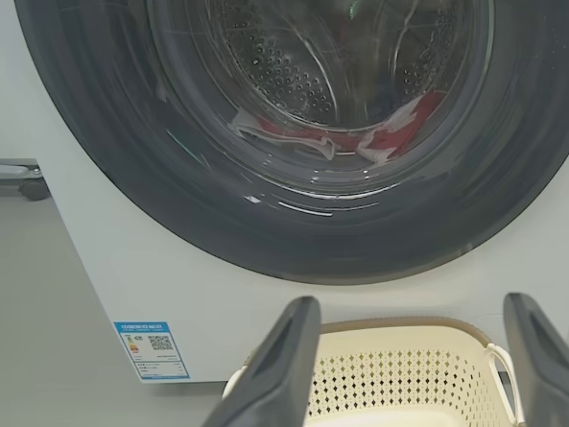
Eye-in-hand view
How far is point column 352, row 198 from where the picture was taken? Answer in cm. Roughly is fine.
Answer: 45 cm
Find the distance between point column 36, row 369 and the camera. Answer in cm. Roughly is fine.
Answer: 65 cm
From where this photo was taken, how far away is point column 335, row 217? Answer in cm. Roughly is fine.
Answer: 45 cm
What's the camera depth reading for point column 508, row 148? Answer in cm. Roughly is fine.
Answer: 38 cm
From where the camera stands, is point column 43, row 294 or point column 259, row 320 closer?
Answer: point column 259, row 320
